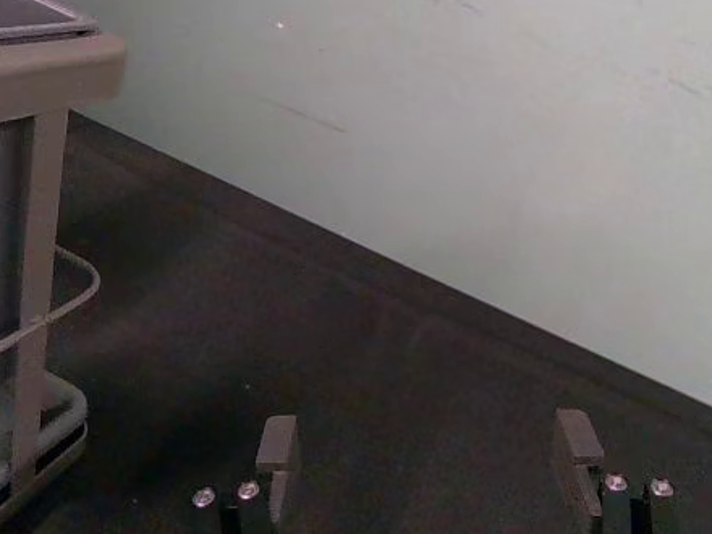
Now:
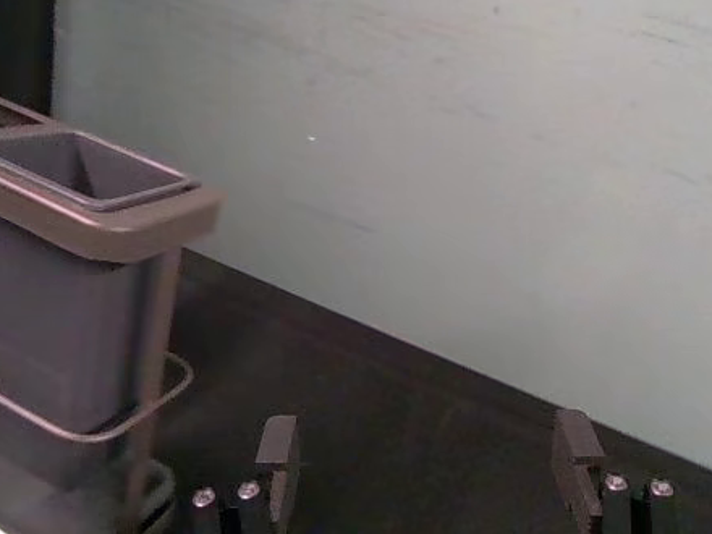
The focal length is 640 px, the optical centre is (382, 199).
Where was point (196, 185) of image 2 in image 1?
[94, 29]
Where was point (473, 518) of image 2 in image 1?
[439, 450]
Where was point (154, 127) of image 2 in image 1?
[103, 3]
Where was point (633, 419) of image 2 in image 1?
[602, 338]
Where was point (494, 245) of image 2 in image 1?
[473, 152]
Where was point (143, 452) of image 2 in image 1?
[36, 374]
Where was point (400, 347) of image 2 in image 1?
[367, 256]
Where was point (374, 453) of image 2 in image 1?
[331, 375]
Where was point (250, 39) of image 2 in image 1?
out of view
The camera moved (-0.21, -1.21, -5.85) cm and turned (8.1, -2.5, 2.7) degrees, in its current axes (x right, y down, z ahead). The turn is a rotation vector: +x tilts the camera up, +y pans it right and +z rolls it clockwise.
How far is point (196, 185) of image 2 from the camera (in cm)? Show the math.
Same point in image 1: (94, 29)
Lens distortion: small
With the camera's turn undone = (94, 29) rotated by (-8.1, 2.5, -2.7) degrees = (128, 138)
Shift in x = 128 − 196 = -68 px
Pixels from centre = 128 − 382 = -254 px
Depth = (focal length × move right − pixels from centre × move ahead) / shift = (640 × (-0.21) − (-254) × (-5.85)) / (-68) = (-134.4 − 1485.9) / (-68) = -1620.3 / (-68) = 23.8 cm
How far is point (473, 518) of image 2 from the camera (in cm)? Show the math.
Same point in image 1: (439, 450)
Lens distortion: small
With the camera's turn undone = (439, 450) rotated by (-8.1, 2.5, -2.7) degrees = (487, 559)
Shift in y = 559 − 518 = 41 px
Pixels from centre = 559 − 199 = 360 px
Depth = (focal length × move down − pixels from centre × move ahead) / shift = (640 × (-1.21) − 360 × (-5.85)) / 41 = (-774.4 − (-2106)) / 41 = 1331.6 / 41 = 32.5 cm
